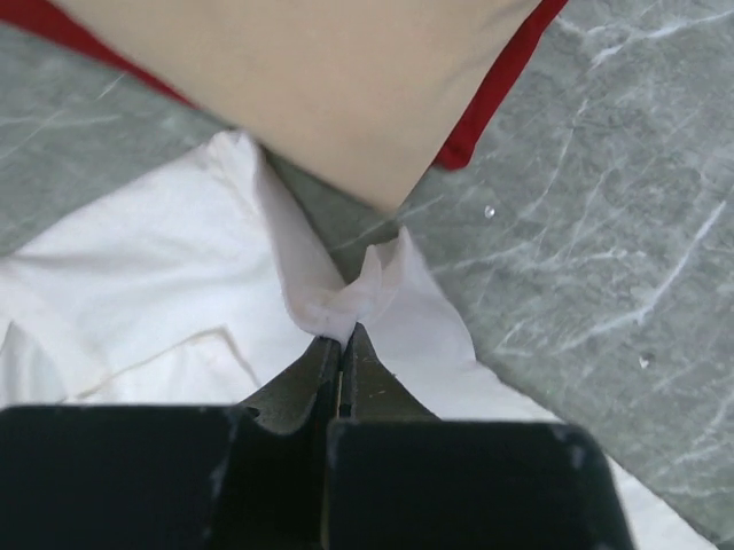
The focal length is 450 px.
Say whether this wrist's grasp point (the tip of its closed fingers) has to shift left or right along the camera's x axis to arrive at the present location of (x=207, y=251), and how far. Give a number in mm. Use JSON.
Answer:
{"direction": "left", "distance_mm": 93}

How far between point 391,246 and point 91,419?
0.262m

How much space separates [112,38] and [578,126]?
263 mm

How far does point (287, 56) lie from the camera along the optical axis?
179 mm

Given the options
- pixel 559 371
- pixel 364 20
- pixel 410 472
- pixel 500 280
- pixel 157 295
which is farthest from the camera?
pixel 559 371

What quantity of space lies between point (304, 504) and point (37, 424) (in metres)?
0.038

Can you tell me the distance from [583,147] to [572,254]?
0.238ft

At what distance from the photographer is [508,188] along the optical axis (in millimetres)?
294

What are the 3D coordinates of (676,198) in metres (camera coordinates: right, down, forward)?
(0.216, -0.055, 0.309)

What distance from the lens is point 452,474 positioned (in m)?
0.031

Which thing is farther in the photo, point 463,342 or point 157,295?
point 463,342

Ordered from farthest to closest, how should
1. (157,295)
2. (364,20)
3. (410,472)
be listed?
(157,295) → (364,20) → (410,472)

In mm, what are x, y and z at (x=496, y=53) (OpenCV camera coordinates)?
(60, -103, 205)

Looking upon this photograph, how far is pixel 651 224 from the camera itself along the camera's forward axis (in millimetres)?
312

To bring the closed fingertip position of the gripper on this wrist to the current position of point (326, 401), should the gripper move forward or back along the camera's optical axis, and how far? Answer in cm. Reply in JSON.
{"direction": "back", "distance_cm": 6.4}

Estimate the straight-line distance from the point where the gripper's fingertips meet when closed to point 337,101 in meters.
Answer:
0.101

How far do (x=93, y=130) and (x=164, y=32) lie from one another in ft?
0.401

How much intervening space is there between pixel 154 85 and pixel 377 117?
14.6 centimetres

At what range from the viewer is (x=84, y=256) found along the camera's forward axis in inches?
10.74

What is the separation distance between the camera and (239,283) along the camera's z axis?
0.290 m

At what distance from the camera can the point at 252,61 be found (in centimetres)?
17.7

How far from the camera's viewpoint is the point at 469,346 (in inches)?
12.51

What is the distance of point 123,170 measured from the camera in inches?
10.45

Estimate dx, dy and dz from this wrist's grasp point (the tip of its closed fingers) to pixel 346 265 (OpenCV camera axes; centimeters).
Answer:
(-0.6, -2.6, 14.7)

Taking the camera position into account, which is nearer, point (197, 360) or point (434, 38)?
point (434, 38)

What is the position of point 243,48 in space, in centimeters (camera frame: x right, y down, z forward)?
(-4.8, -9.0, 17.5)

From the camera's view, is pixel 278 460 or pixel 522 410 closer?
pixel 278 460
